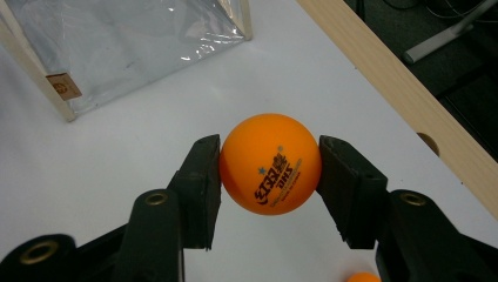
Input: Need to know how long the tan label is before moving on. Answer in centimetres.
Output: 2.8
